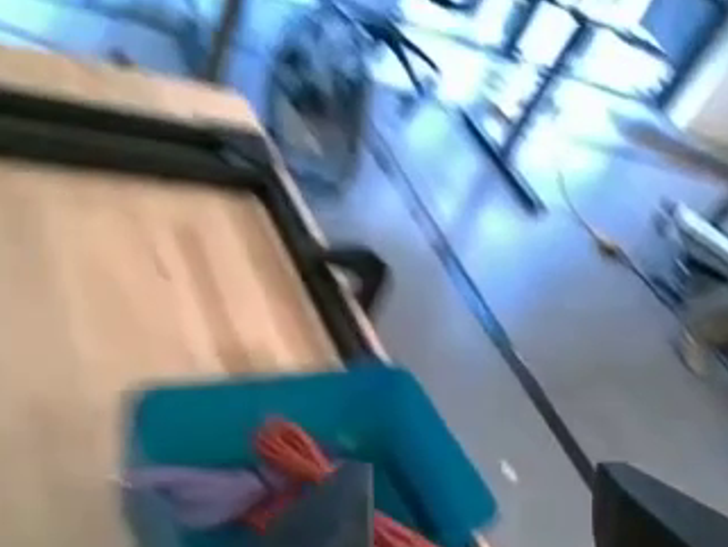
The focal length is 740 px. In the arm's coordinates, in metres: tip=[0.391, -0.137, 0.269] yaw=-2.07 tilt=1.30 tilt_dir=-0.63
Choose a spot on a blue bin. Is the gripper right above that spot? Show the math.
Blue bin: pixel (361, 409)
Spot straight below the gripper: below the picture
Error right in the picture ≈ 0.052 m
Error up in the picture ≈ 0.288 m
Picture right, in the arm's axes = (cos(yaw), sin(yaw)) = (cos(-2.07), sin(-2.07)) = (-0.479, -0.878)
Picture up, in the arm's axes = (-sin(yaw), cos(yaw)) = (0.878, -0.479)
Move = error right × picture right + error up × picture up = 0.052 × (-0.479, -0.878) + 0.288 × (0.878, -0.479) = (0.228, -0.184) m
Target = tip + move = (0.391, -0.137) + (0.228, -0.184) = (0.619, -0.321) m
Distance to move = √(0.228² + (-0.184)²) = 0.293 m
Lined up (within 0.02 m)? 0.293 ≥ 0.02, so no
